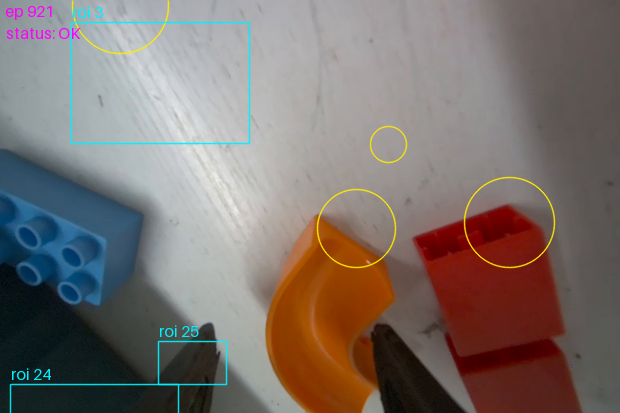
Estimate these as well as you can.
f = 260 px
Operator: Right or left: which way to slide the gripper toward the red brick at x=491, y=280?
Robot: I'm going with right.
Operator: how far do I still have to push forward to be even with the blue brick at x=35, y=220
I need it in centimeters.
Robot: Approximately 1.4 cm.
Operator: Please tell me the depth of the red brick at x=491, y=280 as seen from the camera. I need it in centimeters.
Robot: I'd estimate 7.9 cm.
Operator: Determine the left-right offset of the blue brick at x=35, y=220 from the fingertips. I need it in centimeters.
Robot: 8.6 cm left to line up with the blue brick at x=35, y=220.
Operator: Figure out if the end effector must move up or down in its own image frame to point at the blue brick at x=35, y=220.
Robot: Up from the camera's view.
